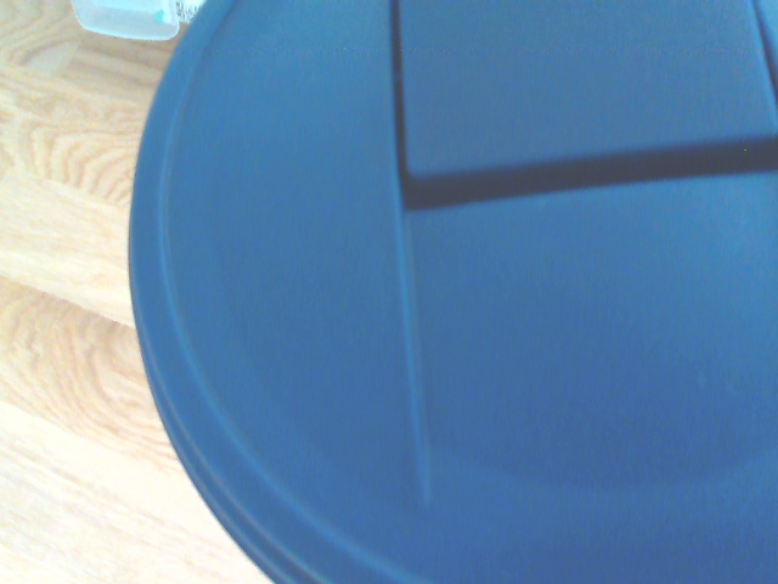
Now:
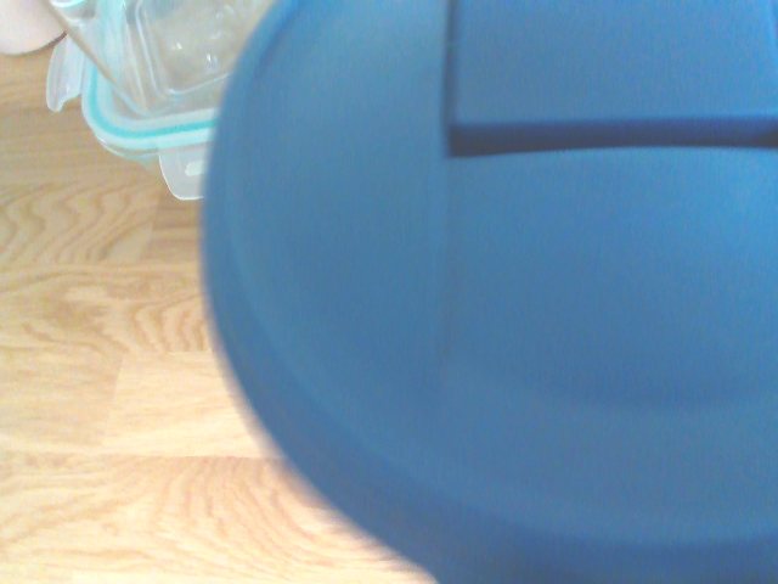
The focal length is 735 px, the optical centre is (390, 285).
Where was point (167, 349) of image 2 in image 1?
[47, 176]
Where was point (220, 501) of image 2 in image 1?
[42, 338]
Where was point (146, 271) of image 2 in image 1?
[56, 91]
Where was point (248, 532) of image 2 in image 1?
[55, 375]
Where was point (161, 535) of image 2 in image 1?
out of view
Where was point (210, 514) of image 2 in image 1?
[29, 346]
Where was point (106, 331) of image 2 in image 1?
[1, 139]
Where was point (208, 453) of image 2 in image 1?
[48, 289]
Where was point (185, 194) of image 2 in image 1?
[87, 23]
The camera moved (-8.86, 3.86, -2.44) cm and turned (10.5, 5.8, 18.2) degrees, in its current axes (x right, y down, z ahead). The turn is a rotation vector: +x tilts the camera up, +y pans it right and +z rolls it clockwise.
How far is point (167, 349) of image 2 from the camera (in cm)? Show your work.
Same point in image 1: (47, 176)
Lens distortion: small
Without the rotation = (47, 176) rotated by (-10.5, -5.8, -18.2) degrees = (-45, 438)
Parallax in x = -45 − 167 = -212 px
Pixels from centre = -45 − 390 = -435 px
Depth = (focal length × move right − pixels from centre × move ahead) ÷ parallax = (735 × (-8.86) − (-435) × (-2.44)) ÷ (-212) = (-6512.1 − 1061.4) ÷ (-212) = -7573.5 ÷ (-212) = 35.7 cm
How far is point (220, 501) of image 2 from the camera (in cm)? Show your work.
Same point in image 1: (42, 338)
Lens distortion: small
Without the rotation = (42, 338) rotated by (-10.5, -5.8, -18.2) degrees = (-11, 613)
Parallax in x = -11 − 220 = -231 px
Pixels from centre = -11 − 390 = -401 px
Depth = (focal length × move right − pixels from centre × move ahead) ÷ parallax = (735 × (-8.86) − (-401) × (-2.44)) ÷ (-231) = (-6512.1 − 978.44) ÷ (-231) = -7490.54 ÷ (-231) = 32.4 cm
